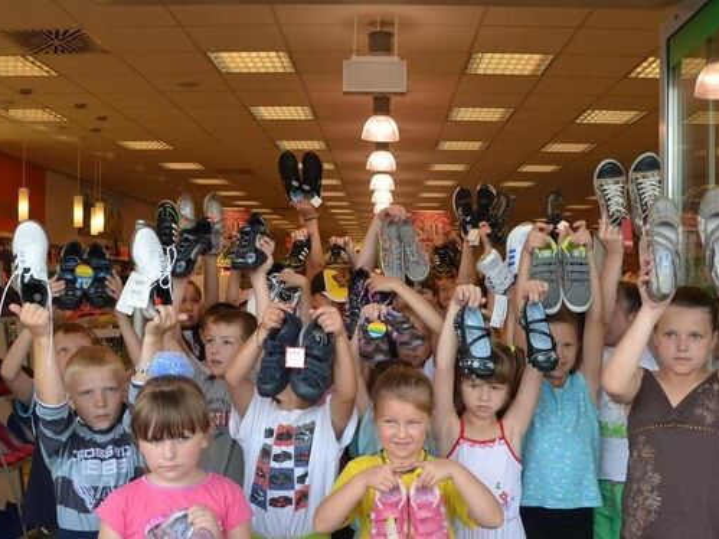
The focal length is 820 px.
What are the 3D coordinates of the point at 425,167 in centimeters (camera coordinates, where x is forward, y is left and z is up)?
(1226, -99, 151)

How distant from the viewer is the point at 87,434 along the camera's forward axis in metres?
2.31

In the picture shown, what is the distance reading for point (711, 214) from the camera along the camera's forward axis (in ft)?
6.42

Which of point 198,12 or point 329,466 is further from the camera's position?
point 198,12

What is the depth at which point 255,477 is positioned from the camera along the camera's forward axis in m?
2.38

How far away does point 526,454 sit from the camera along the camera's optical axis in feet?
8.10

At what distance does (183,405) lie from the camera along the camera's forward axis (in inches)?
74.3

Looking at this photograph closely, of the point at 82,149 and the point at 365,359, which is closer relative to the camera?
the point at 365,359

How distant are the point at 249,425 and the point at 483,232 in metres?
1.06

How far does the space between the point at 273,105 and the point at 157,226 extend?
5.51m

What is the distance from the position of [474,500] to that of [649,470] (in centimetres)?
49

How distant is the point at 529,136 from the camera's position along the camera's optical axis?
375 inches

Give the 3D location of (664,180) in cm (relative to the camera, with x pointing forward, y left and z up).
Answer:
(321, -119, 34)

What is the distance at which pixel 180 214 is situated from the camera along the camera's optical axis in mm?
2907

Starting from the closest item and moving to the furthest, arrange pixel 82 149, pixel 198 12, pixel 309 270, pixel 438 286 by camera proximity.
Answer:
pixel 309 270, pixel 438 286, pixel 198 12, pixel 82 149

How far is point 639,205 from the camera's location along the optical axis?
2.47 m

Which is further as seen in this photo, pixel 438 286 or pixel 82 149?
pixel 82 149

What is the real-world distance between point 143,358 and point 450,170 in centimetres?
1053

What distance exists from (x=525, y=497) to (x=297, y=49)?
4.50 meters

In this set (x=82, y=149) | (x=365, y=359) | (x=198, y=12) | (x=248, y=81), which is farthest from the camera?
(x=82, y=149)

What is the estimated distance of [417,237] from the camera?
3217mm

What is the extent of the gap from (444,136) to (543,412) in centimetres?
744

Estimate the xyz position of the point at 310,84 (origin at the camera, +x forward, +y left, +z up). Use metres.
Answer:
(7.18, 0.43, 1.62)
